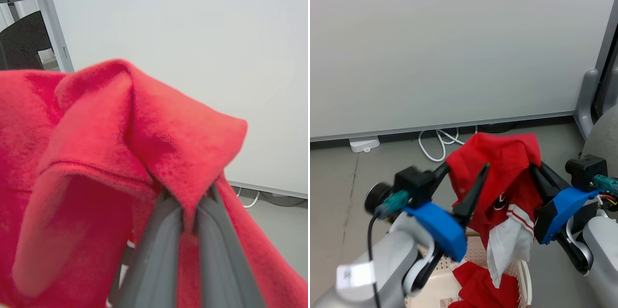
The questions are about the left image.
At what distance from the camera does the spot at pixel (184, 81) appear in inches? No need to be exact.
roughly 25 in
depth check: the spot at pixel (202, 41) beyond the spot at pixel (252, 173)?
no
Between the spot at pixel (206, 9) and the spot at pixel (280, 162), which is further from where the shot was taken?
the spot at pixel (280, 162)
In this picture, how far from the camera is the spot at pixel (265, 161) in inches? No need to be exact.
roughly 26 in
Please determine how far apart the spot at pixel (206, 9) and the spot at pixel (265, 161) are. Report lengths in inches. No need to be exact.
roughly 17 in
